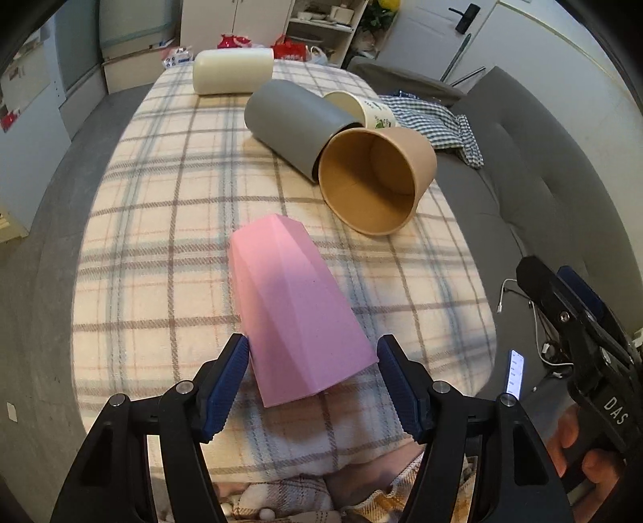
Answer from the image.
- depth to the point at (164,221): 17 centimetres
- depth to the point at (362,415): 15 centimetres
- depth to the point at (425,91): 78 centimetres
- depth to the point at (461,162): 75 centimetres
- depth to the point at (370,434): 15 centimetres
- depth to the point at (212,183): 20 centimetres
